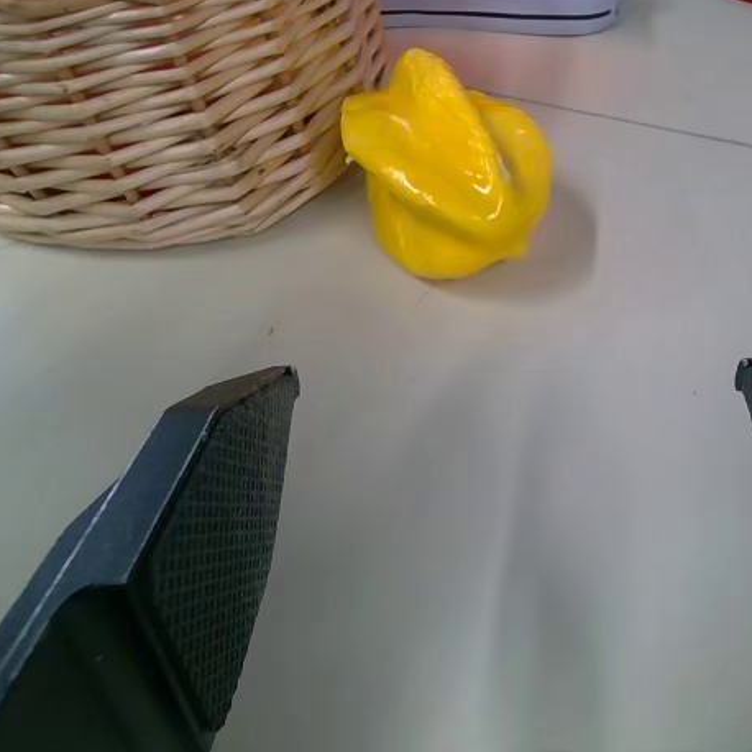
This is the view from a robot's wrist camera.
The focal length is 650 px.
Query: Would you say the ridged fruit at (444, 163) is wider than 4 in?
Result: No
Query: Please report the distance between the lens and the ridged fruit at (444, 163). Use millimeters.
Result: Approx. 205 mm
